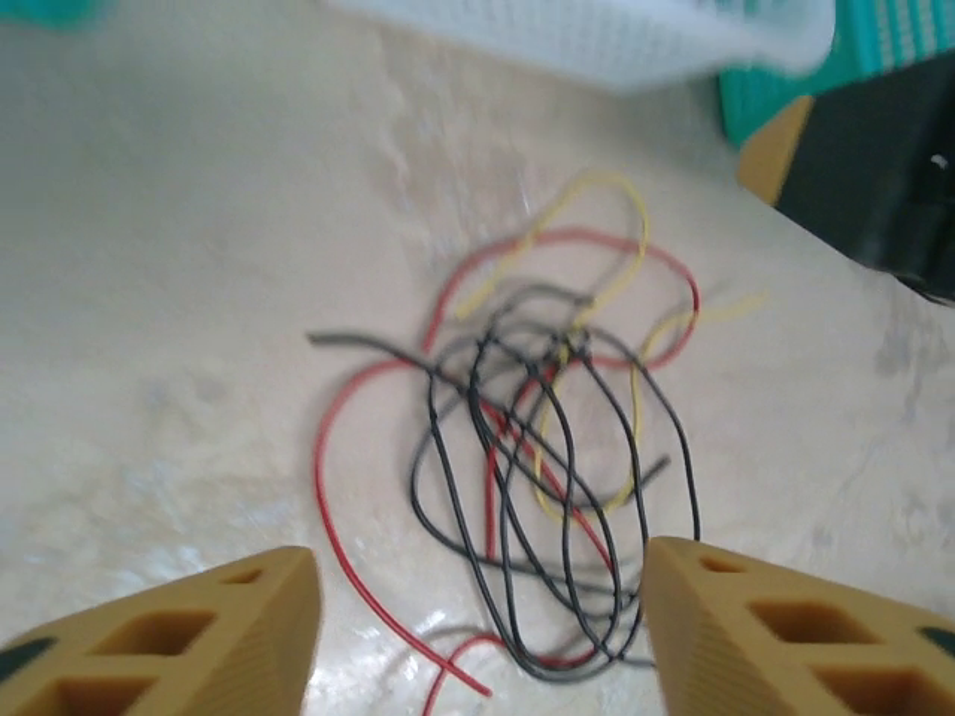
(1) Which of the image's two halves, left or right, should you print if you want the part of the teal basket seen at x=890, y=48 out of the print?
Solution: left
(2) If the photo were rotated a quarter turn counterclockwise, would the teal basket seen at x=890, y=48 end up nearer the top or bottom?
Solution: top
